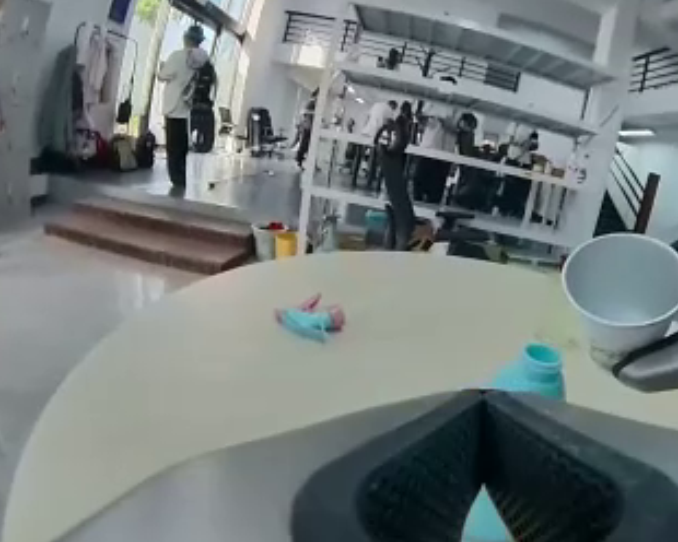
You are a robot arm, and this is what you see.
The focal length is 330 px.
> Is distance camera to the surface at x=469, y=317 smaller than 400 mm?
nope
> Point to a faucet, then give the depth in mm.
This image doesn't seem to have a faucet in it.
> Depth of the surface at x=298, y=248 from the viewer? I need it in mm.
2236 mm
